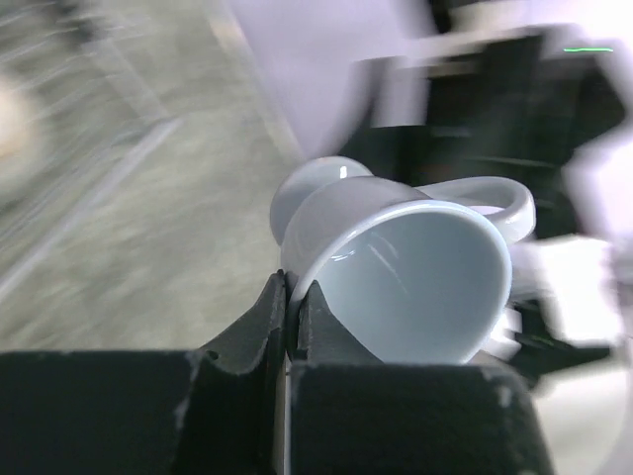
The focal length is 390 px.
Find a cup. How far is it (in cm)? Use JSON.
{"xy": [411, 269], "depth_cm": 17.1}
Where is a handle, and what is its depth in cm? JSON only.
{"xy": [515, 222], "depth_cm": 14.6}
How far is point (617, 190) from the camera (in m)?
0.69
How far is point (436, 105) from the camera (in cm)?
27.6
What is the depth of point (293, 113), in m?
0.74
